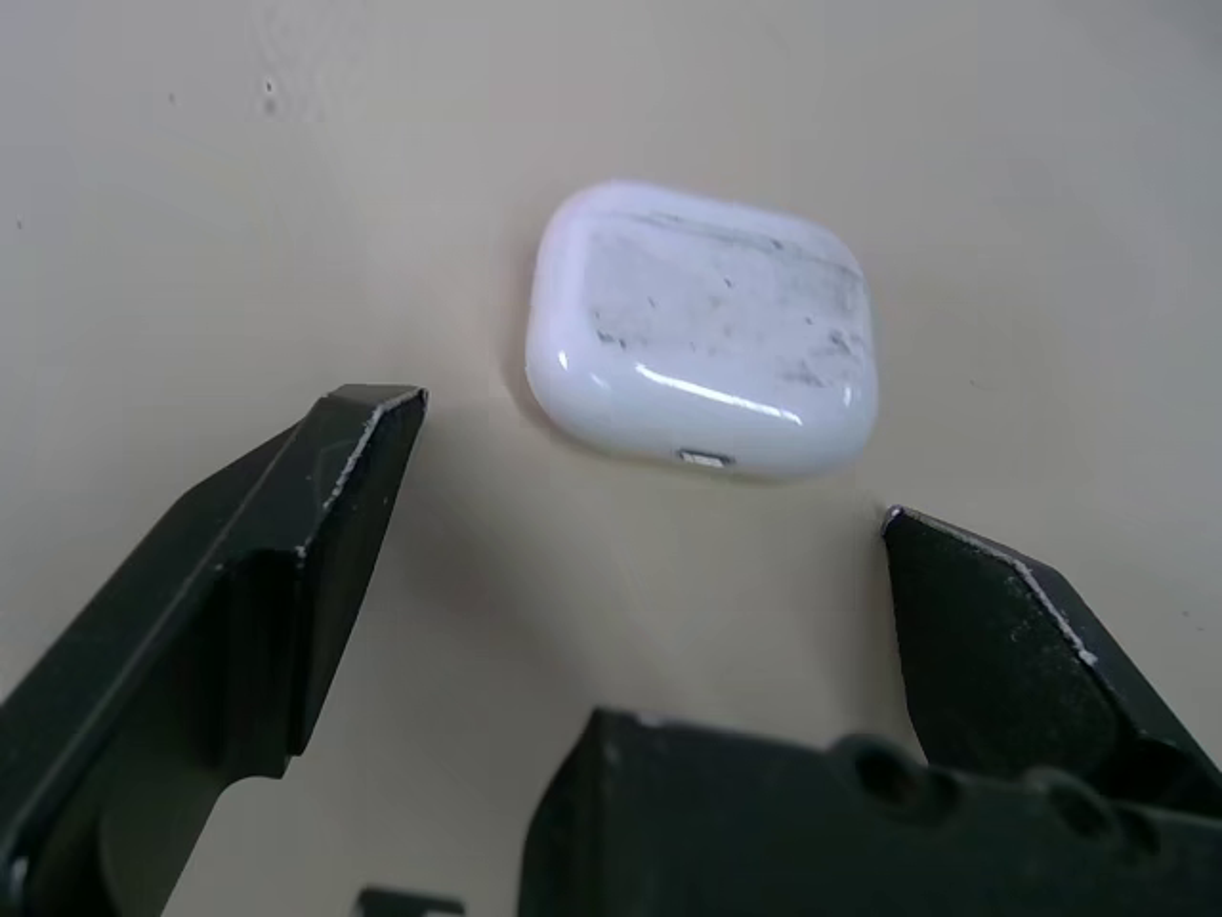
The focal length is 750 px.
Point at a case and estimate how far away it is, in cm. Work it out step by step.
Position in the image: (701, 323)
Opposite edges: (530, 303), (875, 359)
Apparent size = √((875 - 530)² + (359 - 303)²) = 350 px
True size ≈ 4.5 cm
Depth = focal length · true size / apparent size = 750 · 4.5 / 350 = 9.6 cm
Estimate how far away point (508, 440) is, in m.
0.101
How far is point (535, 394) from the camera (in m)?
0.095
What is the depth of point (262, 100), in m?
0.114
